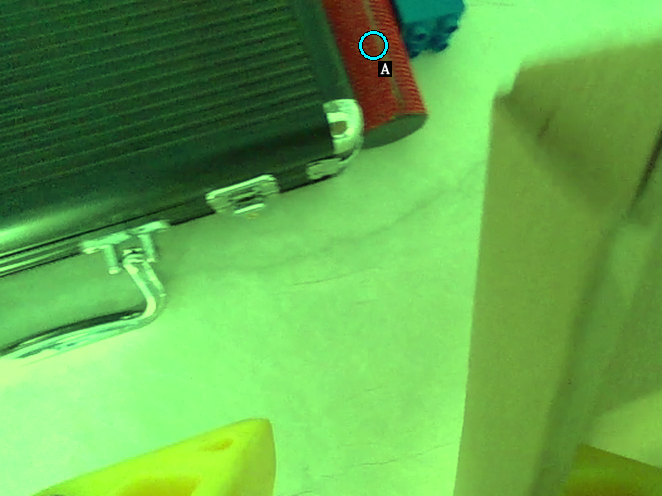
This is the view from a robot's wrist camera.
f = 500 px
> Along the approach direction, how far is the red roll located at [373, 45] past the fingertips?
6.5in
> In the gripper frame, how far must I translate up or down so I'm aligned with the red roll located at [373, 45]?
2.5in up
